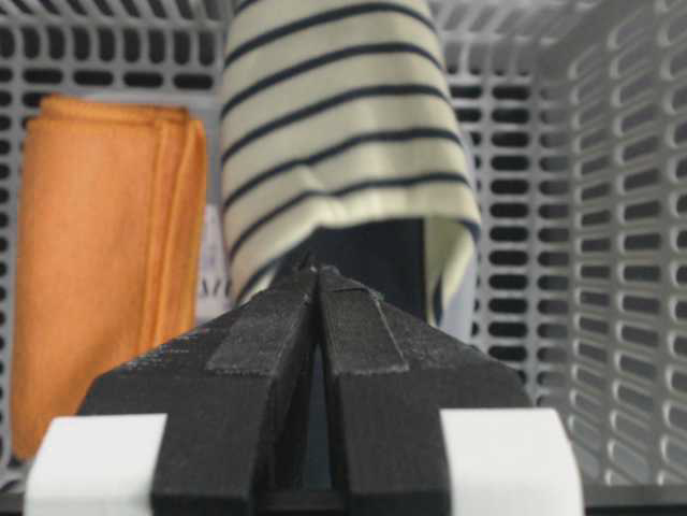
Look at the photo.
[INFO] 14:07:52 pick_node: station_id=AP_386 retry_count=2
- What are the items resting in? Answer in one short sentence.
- They are in a grey plastic basket with slotted holes.
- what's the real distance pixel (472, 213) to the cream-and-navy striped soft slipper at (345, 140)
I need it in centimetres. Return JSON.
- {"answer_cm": 6.1}
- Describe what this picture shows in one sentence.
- A black gripper with white patches reaches toward a cream item with dark stripes, next to a folded orange cloth in a grey plastic basket.
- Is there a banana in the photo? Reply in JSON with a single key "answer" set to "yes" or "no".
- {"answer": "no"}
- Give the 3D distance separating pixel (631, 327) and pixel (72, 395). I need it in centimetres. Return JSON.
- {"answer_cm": 27.9}
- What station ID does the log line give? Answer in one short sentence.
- The station ID is AP_386.
